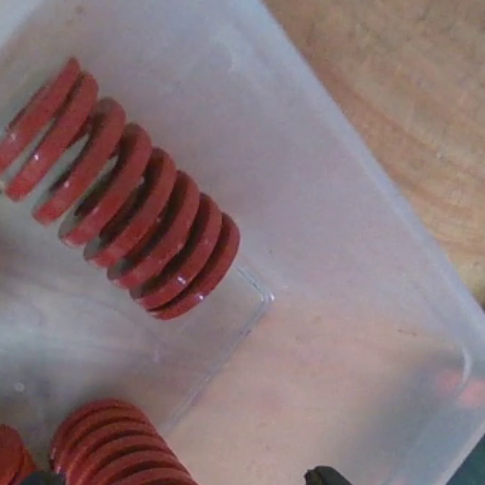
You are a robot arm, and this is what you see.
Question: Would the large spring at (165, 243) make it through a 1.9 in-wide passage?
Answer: Yes

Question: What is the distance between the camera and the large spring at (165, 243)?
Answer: ~4.5 in

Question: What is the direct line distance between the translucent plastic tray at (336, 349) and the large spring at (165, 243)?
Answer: ~3.5 in

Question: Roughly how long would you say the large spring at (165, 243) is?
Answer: ~2.0 in

